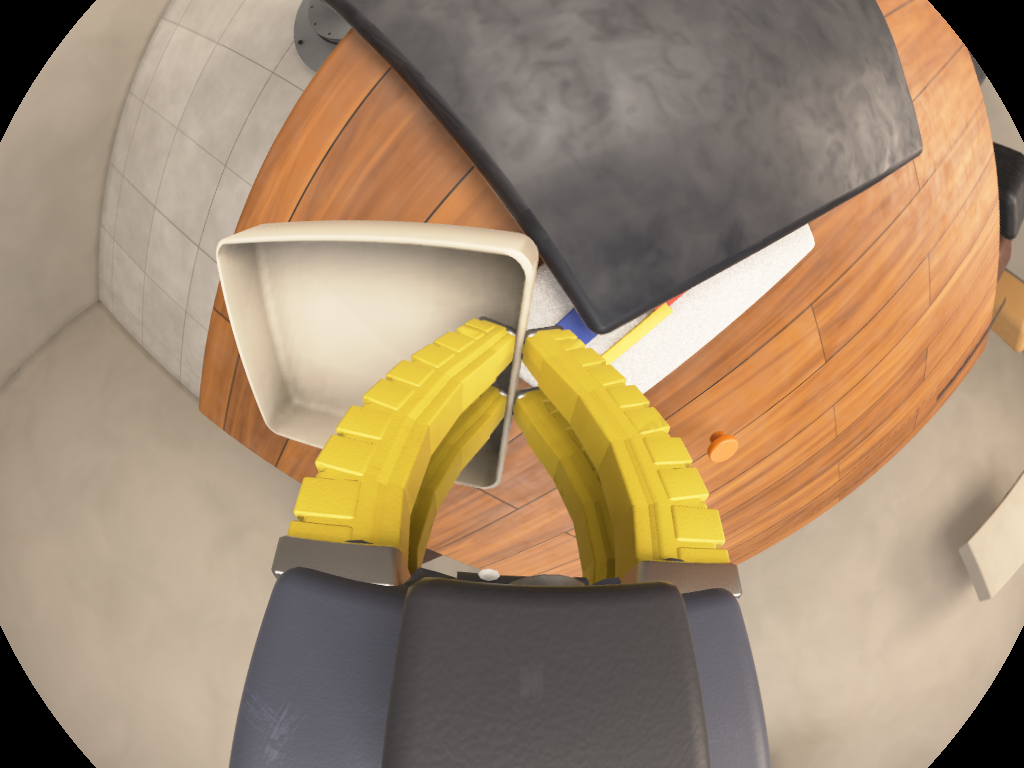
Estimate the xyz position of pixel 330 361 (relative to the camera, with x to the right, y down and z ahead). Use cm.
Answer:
(-11.0, -1.4, 18.7)

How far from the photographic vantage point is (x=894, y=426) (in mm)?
473

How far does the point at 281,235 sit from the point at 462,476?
0.502 ft

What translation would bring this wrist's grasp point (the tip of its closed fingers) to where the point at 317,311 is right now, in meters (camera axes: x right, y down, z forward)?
(-0.110, -0.035, 0.021)

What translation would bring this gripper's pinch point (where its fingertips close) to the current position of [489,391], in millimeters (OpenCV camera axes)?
(-11, 9, -1)

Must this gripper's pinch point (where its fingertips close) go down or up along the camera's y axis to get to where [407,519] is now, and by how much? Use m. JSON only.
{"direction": "down", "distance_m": 0.036}

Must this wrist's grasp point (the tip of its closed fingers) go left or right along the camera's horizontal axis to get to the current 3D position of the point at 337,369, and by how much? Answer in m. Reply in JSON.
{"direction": "left", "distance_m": 0.107}

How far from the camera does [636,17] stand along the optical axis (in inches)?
5.43

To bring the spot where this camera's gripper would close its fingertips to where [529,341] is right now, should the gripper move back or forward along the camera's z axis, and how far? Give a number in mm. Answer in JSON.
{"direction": "back", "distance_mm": 20}

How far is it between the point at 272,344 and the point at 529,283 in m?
0.171

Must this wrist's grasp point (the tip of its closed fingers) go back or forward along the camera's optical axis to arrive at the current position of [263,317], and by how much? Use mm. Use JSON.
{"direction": "forward", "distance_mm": 18}

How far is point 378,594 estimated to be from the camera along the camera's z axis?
0.045m

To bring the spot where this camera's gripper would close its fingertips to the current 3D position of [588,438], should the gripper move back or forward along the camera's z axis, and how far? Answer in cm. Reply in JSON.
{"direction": "back", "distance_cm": 4.8}

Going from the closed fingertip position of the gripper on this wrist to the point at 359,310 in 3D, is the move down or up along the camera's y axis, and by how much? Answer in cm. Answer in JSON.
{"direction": "up", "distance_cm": 3.3}

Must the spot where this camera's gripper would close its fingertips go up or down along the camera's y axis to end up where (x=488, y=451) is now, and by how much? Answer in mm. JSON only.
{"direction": "down", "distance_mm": 46}

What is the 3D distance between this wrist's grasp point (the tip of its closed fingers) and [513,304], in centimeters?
3.1

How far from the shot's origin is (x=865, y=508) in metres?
1.172

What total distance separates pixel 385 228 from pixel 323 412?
143 millimetres

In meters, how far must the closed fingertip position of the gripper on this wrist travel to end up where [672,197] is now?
0.206

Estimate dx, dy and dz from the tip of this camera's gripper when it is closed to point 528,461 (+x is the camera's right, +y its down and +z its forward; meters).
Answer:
(0.023, 0.120, 0.349)
